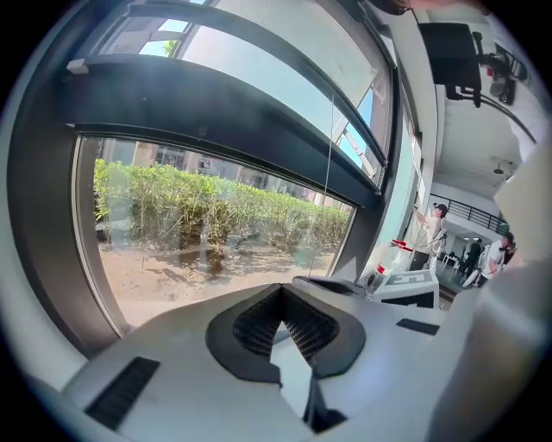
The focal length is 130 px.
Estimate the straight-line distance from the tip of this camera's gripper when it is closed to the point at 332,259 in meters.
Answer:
0.671

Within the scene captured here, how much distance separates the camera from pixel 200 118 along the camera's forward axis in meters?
0.118

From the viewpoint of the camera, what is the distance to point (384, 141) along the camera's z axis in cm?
41.7

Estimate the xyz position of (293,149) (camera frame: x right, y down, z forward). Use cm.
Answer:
(2.5, -11.5, 19.9)

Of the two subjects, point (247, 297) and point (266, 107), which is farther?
point (266, 107)

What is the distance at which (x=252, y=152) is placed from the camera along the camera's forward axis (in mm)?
169

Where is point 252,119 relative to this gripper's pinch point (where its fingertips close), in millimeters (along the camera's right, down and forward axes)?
(-43, -188, 38)

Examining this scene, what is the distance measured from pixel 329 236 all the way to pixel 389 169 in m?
0.406

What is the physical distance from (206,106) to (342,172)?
298 millimetres

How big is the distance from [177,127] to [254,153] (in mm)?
105

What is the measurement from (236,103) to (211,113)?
0.113ft

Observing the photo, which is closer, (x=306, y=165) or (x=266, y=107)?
(x=266, y=107)

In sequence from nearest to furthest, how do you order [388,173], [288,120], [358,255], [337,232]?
[288,120] < [388,173] < [358,255] < [337,232]

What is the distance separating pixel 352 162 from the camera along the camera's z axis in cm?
27.9

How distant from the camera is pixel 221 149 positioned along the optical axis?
7.09 inches

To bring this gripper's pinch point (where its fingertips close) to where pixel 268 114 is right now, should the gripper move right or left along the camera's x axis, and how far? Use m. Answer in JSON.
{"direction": "left", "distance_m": 0.022}

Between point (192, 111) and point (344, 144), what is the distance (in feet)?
2.335

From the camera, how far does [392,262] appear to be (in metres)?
0.909

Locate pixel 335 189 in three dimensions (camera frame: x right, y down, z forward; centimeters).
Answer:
(13.7, -7.4, 29.7)

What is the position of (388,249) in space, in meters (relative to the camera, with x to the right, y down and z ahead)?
(1.021, 0.279, 0.986)

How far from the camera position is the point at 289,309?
9.1 centimetres

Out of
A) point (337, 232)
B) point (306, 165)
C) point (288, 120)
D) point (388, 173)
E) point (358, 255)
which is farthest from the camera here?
point (337, 232)

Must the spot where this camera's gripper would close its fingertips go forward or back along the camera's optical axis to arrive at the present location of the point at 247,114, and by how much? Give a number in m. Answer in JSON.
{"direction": "forward", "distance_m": 0.031}

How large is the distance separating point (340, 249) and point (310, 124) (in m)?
0.592

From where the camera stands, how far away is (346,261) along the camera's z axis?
0.602 m

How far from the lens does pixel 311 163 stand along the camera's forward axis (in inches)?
9.02

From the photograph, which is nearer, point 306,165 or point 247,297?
point 247,297
